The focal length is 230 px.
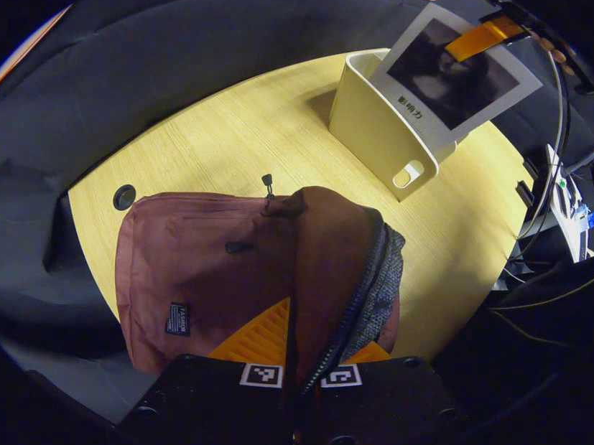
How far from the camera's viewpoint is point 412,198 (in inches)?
16.17

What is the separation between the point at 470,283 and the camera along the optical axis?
1.257ft

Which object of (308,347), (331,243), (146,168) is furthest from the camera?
(146,168)

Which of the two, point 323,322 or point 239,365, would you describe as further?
point 323,322

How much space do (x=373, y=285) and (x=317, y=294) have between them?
0.032 m

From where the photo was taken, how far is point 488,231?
41.7cm

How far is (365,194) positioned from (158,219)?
0.338 metres

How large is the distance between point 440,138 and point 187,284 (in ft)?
1.378

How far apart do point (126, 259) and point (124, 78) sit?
0.274 metres

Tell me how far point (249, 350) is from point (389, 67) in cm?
38.8

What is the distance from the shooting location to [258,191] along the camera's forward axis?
37.9 centimetres

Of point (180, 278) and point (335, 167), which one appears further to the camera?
point (335, 167)

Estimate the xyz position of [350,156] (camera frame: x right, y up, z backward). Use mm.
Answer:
(105, 143, -419)

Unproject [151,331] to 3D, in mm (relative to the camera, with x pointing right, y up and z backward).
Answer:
(-171, -151, -204)

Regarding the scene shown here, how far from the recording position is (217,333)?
229 mm

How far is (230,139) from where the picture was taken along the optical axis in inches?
15.78

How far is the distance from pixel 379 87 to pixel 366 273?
1.089ft

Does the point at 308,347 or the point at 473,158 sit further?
the point at 473,158

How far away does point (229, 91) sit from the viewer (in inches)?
16.60

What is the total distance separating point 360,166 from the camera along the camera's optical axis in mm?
416

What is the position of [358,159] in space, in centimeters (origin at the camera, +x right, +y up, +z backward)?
(12.0, 13.7, -41.8)

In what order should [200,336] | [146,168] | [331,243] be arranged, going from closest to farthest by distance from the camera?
[331,243]
[200,336]
[146,168]

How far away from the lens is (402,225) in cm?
39.5
